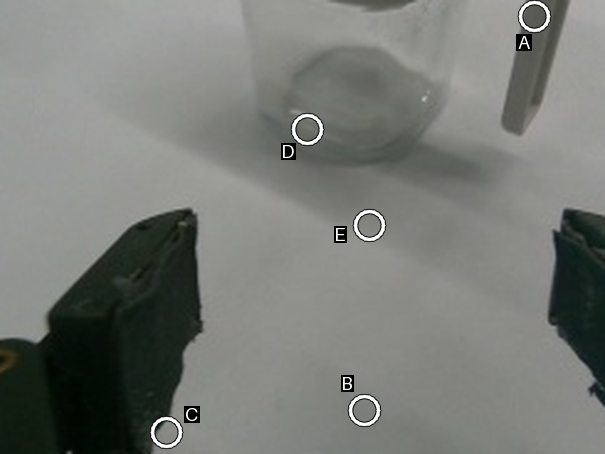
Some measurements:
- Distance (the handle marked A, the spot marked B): 0.125 metres
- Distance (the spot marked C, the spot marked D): 0.121 metres
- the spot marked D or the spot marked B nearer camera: The spot marked B
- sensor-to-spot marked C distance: 0.153 metres
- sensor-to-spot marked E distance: 0.193 metres
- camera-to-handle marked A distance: 0.152 metres
